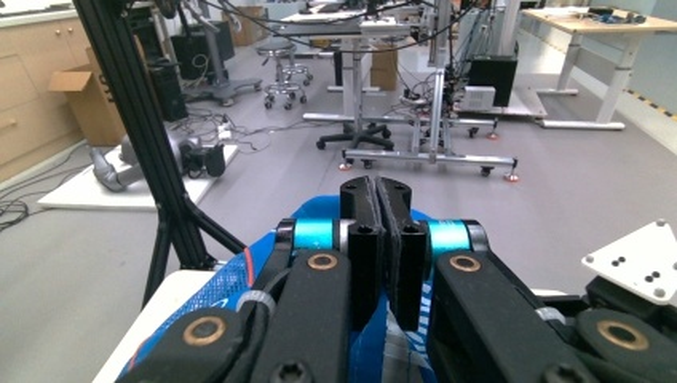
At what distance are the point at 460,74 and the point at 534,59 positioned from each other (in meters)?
1.58

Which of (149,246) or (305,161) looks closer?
(149,246)

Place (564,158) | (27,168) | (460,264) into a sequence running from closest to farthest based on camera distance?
(460,264)
(564,158)
(27,168)

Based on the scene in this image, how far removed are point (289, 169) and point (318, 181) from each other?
226 mm

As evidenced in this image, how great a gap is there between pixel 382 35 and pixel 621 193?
4.568 feet

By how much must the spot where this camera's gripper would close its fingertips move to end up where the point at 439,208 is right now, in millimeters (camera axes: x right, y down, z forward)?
(475, 74, 1550)

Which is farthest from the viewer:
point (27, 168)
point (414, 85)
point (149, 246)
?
point (414, 85)

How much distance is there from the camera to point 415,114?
258.3 cm

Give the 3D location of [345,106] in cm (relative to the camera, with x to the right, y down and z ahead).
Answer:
(5.2, -65.7, 267.2)

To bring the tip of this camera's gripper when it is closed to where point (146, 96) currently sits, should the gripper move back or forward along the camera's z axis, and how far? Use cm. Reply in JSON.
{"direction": "forward", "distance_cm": 89.8}

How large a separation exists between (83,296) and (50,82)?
173.7 cm

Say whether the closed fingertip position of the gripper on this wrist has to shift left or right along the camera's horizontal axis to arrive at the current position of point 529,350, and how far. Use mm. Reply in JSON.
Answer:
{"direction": "right", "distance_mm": 18}

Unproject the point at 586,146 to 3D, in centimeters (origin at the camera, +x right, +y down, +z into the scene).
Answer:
(153.9, -28.2, 213.4)

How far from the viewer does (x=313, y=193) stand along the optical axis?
1.81 metres

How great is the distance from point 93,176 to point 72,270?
85.7 centimetres

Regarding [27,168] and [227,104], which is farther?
[227,104]

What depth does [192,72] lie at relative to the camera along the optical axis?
135.78 inches

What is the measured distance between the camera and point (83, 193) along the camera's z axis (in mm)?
1901

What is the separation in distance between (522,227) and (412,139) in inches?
38.40

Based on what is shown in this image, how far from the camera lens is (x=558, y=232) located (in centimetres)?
147.3

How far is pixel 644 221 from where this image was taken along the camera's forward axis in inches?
59.26

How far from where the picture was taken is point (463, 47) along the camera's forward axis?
2.67m

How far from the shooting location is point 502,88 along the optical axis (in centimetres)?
250.5

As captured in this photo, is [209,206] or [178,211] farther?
[209,206]

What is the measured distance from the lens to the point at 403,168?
199.8cm

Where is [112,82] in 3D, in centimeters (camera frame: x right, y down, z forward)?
(-63.3, -30.6, 96.2)

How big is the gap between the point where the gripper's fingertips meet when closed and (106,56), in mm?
1096
